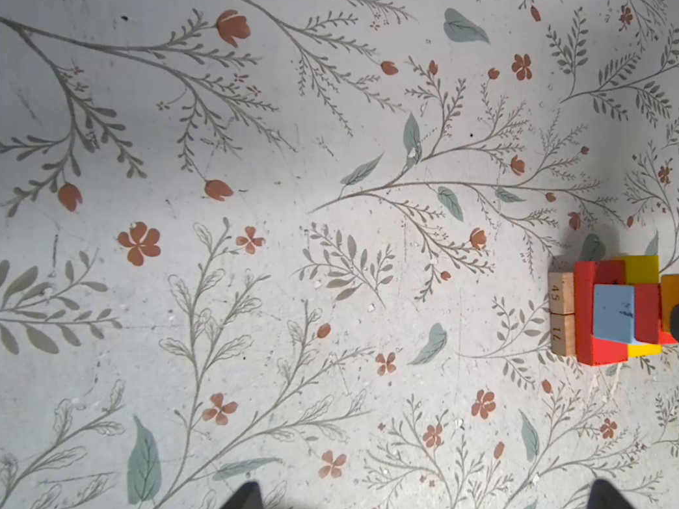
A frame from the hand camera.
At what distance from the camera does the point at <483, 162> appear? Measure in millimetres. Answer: 258 millimetres
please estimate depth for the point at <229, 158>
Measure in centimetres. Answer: 22.6 centimetres
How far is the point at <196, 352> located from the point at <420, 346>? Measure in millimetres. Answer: 114 millimetres
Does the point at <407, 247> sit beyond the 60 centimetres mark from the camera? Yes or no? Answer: no
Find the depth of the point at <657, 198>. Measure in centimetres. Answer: 29.1 centimetres
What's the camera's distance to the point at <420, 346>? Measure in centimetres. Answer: 24.5 centimetres
